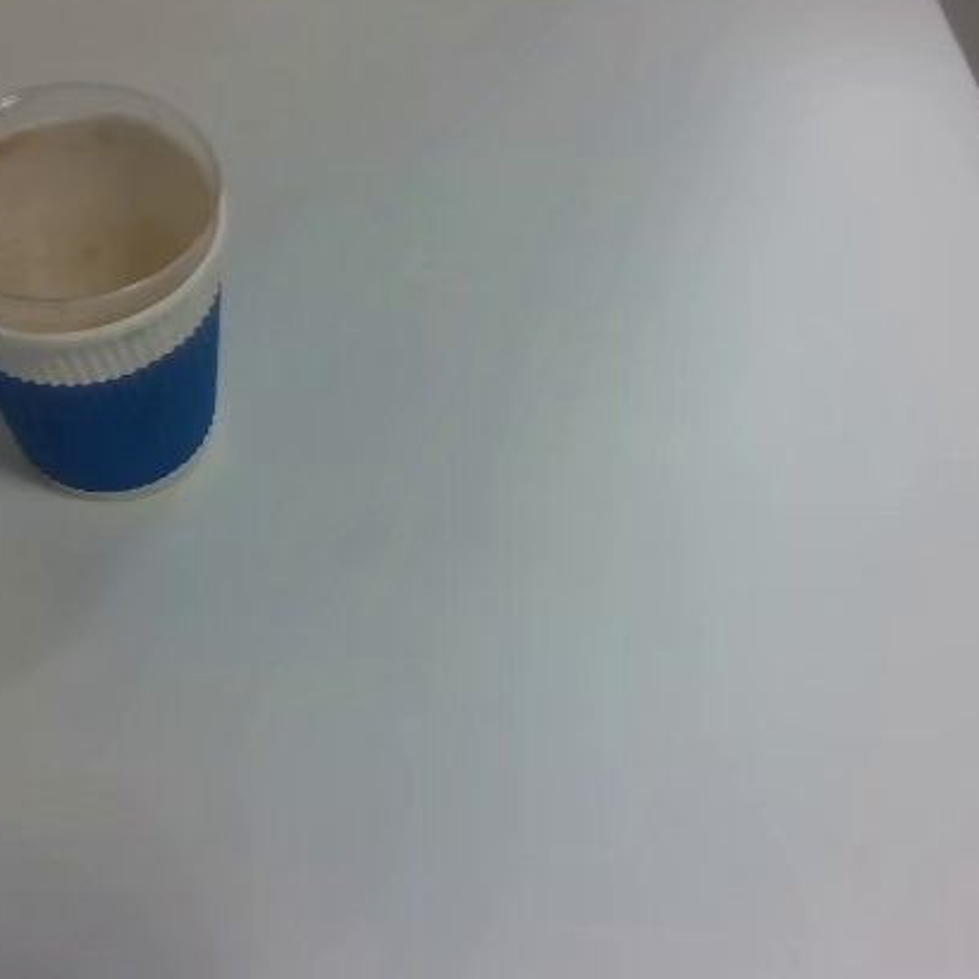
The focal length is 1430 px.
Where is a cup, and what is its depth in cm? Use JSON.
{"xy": [70, 208], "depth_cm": 36.2}
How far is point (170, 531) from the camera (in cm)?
39.1
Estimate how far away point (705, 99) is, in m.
0.509
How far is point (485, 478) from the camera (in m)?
0.406
